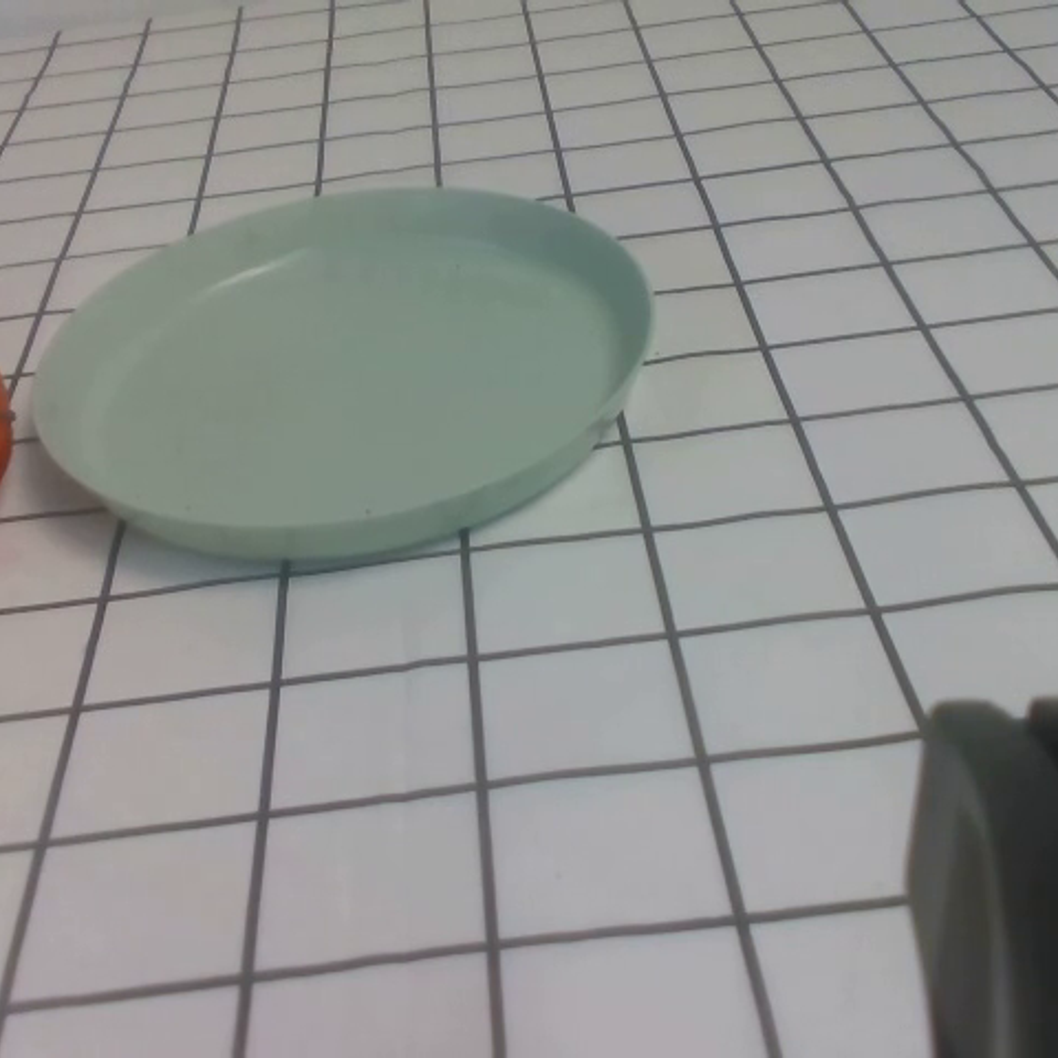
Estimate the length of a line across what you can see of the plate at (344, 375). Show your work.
Real size ≈ 18.6 cm
Edge pixels: (38, 427), (651, 325)
Size in pixels = √((651 − 38)² + (427 − 325)²) = 621 px
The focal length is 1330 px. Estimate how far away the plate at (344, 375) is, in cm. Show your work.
Depth = focal length × real size ÷ size in pixels = 1330 × 18.6 ÷ 621 = 39.8 cm
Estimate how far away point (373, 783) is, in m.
0.309
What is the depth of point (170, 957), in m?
0.281
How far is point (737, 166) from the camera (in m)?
0.512
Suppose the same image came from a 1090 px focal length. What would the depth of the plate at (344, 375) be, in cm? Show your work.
Depth = focal length × real size ÷ size in pixels = 1090 × 18.6 ÷ 621 = 32.6 cm
